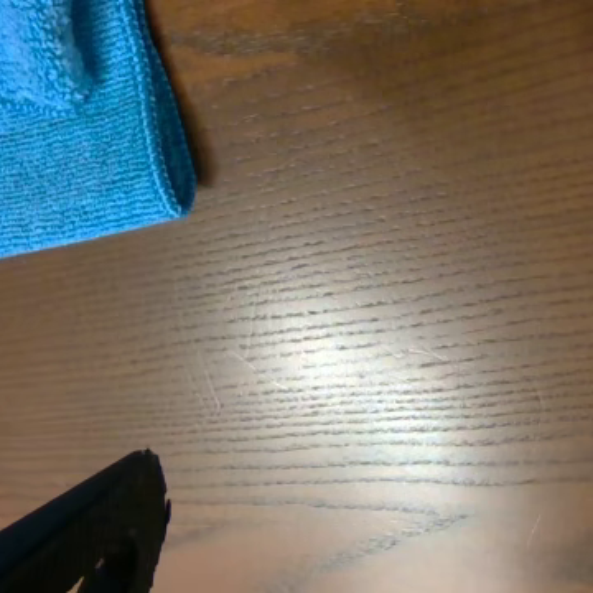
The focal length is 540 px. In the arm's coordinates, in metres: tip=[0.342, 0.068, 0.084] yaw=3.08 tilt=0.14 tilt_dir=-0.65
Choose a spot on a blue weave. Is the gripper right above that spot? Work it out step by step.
Blue weave: at (22, 155)
Spot straight below the gripper: (411, 299)
Error right in the picture ≈ -0.125 m
Error up in the picture ≈ 0.048 m
Picture right, in the arm's axes = (cos(yaw), sin(yaw)) = (cos(3.08), sin(3.08)) = (-0.998, 0.062)
Picture up, in the arm's axes = (-sin(yaw), cos(yaw)) = (-0.062, -0.998)
Move = error right × picture right + error up × picture up = -0.125 × (-0.998, 0.062) + 0.048 × (-0.062, -0.998) = (0.122, -0.056) m
Target = tip + move = (0.342, 0.068) + (0.122, -0.056) = (0.464, 0.012) m
Distance to move = √(0.122² + (-0.056)²) = 0.134 m
Lined up (within 0.02 m)? 0.134 ≥ 0.02, so no
